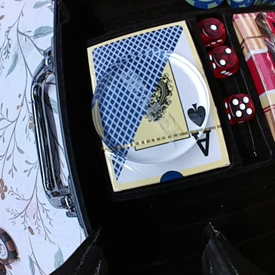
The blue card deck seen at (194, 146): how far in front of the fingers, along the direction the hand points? 2.3 cm
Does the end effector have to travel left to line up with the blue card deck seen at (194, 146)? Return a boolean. false
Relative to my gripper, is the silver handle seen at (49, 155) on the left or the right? left
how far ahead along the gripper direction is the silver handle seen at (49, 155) 4.8 cm
